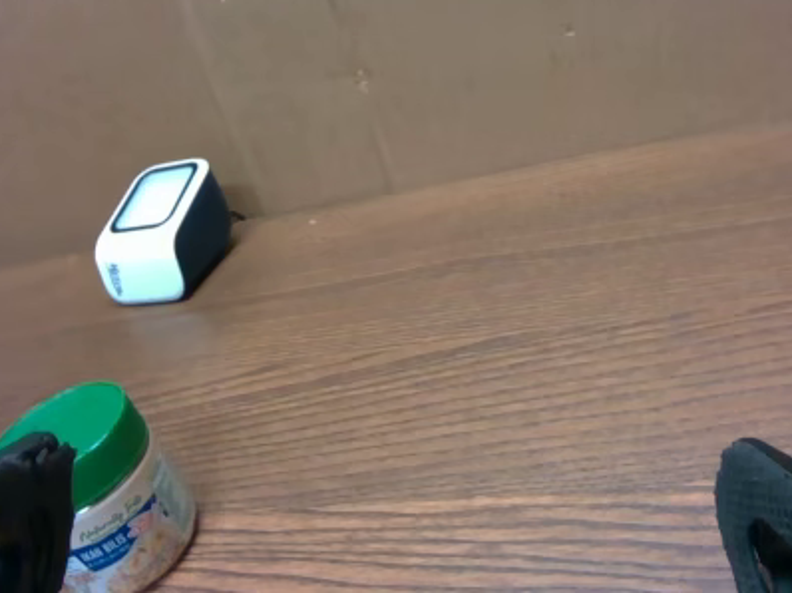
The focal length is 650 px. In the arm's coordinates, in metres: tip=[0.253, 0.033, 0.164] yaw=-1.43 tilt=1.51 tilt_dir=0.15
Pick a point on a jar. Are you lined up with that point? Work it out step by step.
Jar: pixel (130, 494)
Where the gripper would land if lowered vertically: below the picture
Error right in the picture ~ -0.165 m
Error up in the picture ~ 0.130 m
Picture right, in the arm's axes = (cos(yaw), sin(yaw)) = (cos(-1.43), sin(-1.43)) = (0.140, -0.990)
Picture up, in the arm's axes = (-sin(yaw), cos(yaw)) = (0.990, 0.140)
Move = error right * picture right + error up * picture up = -0.165 * (0.140, -0.990) + 0.130 * (0.990, 0.140) = (0.106, 0.182) m
New position = tip + move = (0.253, 0.033) + (0.106, 0.182) = (0.359, 0.215) m
Length of the move = sqrt(0.106**2 + 0.182**2) = 0.211 m
Lined up (within 0.02 m)? 0.211 >= 0.02, so no
